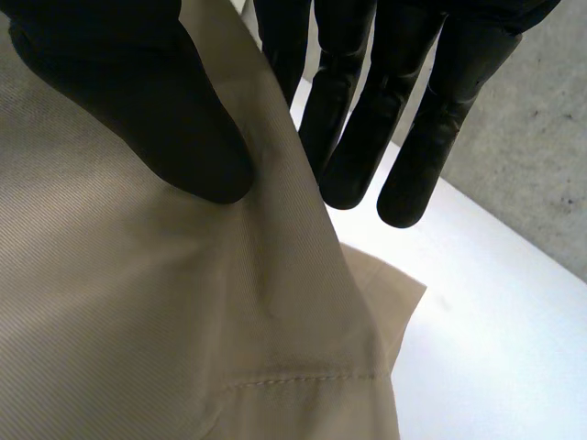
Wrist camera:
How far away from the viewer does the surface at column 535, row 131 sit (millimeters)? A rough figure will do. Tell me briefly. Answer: About 521mm from the camera.
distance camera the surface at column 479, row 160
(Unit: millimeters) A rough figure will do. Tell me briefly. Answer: That's 576mm.
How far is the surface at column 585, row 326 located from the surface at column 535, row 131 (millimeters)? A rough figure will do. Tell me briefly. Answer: Somewhere around 284mm.
